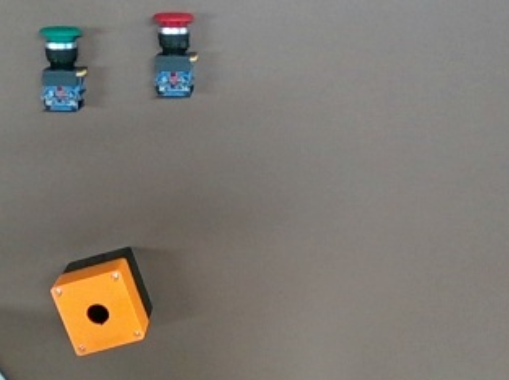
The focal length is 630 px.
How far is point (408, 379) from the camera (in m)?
0.715
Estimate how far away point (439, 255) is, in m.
0.675
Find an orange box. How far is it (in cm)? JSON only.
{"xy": [101, 297], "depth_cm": 61.3}
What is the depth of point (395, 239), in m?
0.670
